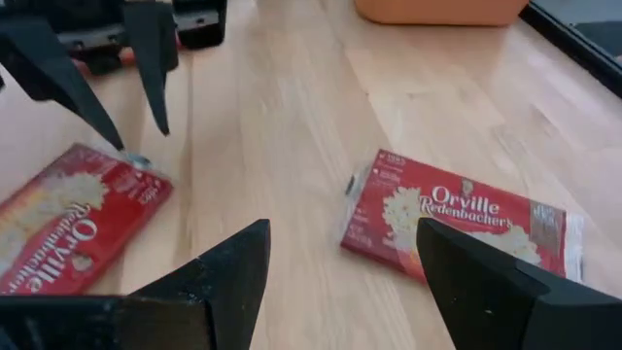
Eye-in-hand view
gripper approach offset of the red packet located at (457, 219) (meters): 0.11
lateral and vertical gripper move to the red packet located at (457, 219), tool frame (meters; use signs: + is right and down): [0.10, 0.06]
